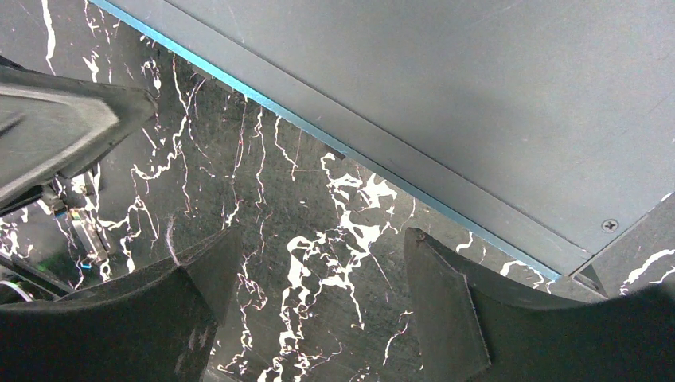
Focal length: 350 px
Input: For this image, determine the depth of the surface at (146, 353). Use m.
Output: I'd estimate 0.075 m.
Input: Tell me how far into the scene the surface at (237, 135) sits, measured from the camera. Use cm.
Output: Somewhere near 23.1 cm.
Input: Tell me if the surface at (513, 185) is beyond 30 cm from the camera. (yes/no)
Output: no
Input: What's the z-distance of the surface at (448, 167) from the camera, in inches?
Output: It's about 5.9 in away.
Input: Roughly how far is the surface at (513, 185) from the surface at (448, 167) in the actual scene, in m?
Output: It's about 0.028 m.
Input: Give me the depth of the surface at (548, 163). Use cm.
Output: It's roughly 13.6 cm from the lens.
